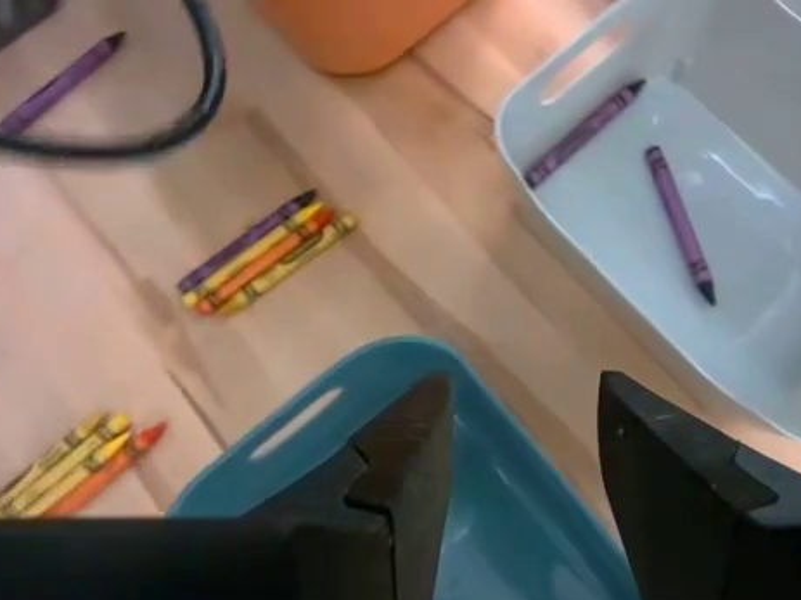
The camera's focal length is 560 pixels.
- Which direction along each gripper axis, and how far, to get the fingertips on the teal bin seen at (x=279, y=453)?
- left by 9.9 cm, then down by 8.8 cm, then forward by 11.0 cm
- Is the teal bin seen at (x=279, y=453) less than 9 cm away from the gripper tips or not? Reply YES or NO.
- NO
